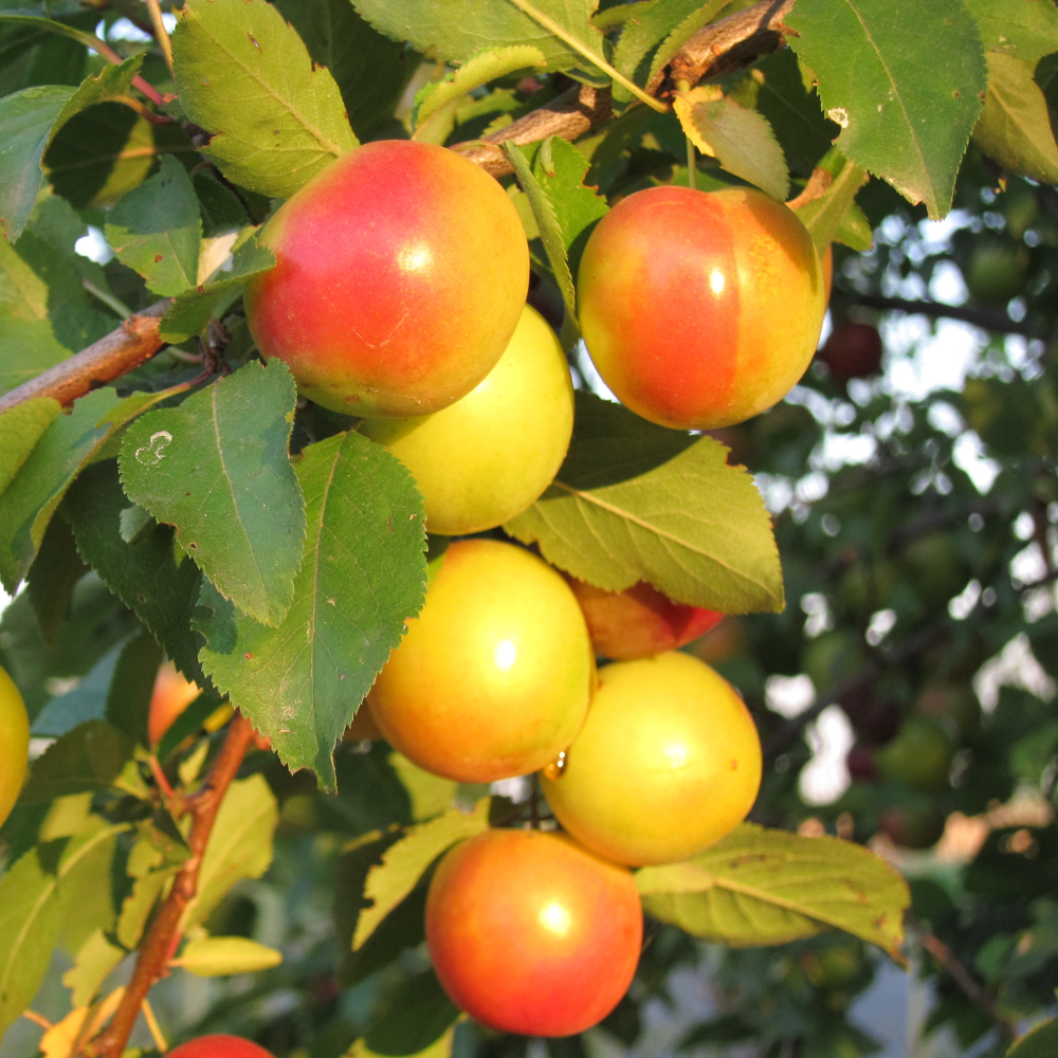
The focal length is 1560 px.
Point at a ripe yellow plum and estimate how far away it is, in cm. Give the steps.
Pixel: (488, 667)
Opposite edges: (445, 777), (528, 552)
Apparent size = √((528 − 445)² + (777 − 552)²) = 240 px
True size ≈ 3.7 cm
Depth = focal length × true size / apparent size = 1560 × 3.7 / 240 = 24.1 cm
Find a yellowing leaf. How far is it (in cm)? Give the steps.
Pixel: (734, 139)
Opposite edges: (681, 92), (789, 186)
Apparent size = √((789 − 681)² + (186 − 92)²) = 143 px
True size ≈ 2.1 cm
Depth = focal length × true size / apparent size = 1560 × 2.1 / 143 = 22.9 cm
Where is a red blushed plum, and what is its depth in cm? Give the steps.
Pixel: (391, 279)
Opposite edges: (296, 379), (489, 178)
Apparent size = √((489 − 296)² + (379 − 178)²) = 279 px
True size ≈ 3.6 cm
Depth = focal length × true size / apparent size = 1560 × 3.6 / 279 = 20.1 cm
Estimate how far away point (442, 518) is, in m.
0.227
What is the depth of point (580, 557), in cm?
25.4
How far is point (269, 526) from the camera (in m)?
0.193
